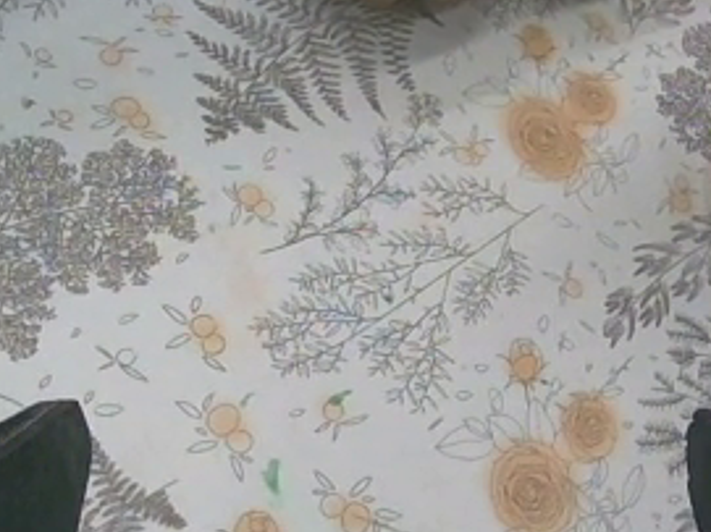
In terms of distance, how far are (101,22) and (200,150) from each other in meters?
0.07

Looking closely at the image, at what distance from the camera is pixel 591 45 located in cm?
52.8

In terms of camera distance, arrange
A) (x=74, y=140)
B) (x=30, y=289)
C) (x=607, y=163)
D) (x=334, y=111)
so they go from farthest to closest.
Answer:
(x=607, y=163)
(x=334, y=111)
(x=74, y=140)
(x=30, y=289)

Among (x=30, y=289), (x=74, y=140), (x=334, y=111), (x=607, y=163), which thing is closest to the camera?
(x=30, y=289)

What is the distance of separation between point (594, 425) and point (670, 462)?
0.130 ft

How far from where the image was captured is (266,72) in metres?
0.45

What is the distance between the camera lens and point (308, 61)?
0.46 m

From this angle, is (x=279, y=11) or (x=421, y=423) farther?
(x=279, y=11)

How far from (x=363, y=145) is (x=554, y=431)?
0.483 feet

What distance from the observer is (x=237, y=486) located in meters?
0.37

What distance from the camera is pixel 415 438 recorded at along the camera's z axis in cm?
40.1

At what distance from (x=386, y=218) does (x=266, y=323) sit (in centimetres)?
7.5

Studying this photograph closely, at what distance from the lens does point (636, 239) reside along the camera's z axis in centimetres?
48.4

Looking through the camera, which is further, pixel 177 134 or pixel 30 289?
pixel 177 134

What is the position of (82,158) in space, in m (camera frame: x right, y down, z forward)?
(-0.104, -0.041, 0.400)

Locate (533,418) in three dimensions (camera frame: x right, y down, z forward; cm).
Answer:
(7.4, 6.3, 42.3)

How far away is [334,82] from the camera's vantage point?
458 millimetres

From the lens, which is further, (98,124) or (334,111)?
(334,111)

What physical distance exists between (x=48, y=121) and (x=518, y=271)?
0.20 meters

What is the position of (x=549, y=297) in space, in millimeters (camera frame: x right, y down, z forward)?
(86, 14, 452)

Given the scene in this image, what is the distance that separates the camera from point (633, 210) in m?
0.49

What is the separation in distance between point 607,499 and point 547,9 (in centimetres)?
25.2

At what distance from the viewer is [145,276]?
389 millimetres
